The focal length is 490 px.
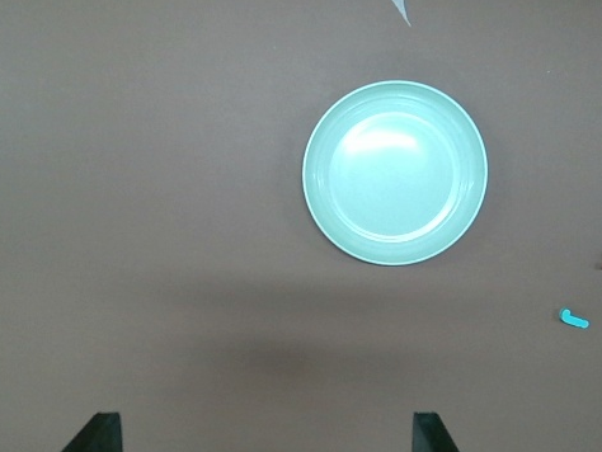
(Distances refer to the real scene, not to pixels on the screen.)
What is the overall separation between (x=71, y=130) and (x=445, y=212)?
1.424ft

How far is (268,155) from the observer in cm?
55.8

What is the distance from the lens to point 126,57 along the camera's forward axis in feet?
1.821

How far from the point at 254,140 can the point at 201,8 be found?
0.156 metres

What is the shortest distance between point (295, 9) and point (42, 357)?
1.655 ft

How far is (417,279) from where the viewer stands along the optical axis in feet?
1.846

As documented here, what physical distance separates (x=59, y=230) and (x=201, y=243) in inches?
6.68

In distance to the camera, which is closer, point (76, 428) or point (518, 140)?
point (518, 140)

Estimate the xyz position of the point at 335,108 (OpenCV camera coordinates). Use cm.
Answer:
(3.7, -12.5, 52.7)

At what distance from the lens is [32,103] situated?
563 mm

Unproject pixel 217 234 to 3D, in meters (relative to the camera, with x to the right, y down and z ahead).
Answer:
(-0.096, 0.010, 0.568)

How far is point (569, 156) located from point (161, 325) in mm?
503

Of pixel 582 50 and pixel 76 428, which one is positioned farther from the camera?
pixel 76 428

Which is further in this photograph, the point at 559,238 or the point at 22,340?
the point at 22,340

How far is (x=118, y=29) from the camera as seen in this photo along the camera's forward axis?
55.2cm

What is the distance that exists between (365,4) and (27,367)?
58.1cm

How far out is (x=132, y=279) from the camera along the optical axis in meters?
0.576

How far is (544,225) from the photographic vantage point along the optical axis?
552 mm

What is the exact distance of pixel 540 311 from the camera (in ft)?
1.838

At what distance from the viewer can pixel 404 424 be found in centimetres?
57.7

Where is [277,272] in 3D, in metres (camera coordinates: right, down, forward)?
(-0.027, 0.054, 0.568)
